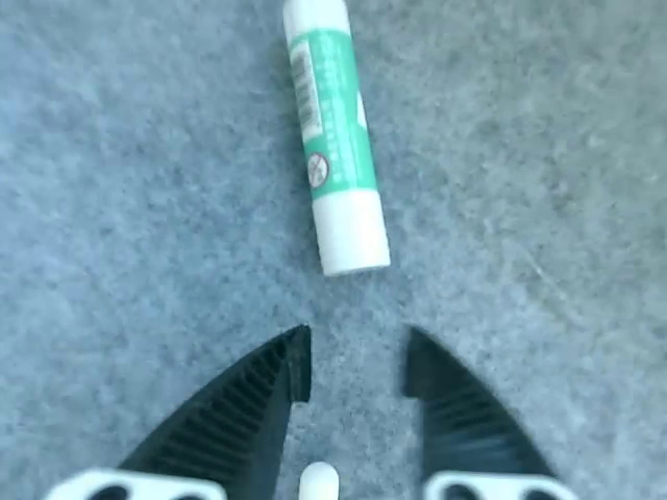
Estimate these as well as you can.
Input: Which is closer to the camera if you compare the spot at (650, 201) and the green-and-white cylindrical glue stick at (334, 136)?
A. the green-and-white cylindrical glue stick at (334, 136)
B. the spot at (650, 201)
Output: A.
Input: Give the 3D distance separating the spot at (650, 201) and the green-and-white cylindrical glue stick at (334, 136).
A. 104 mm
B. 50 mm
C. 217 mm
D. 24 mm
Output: A.
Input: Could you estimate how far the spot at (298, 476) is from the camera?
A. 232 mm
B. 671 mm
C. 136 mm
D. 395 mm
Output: C.
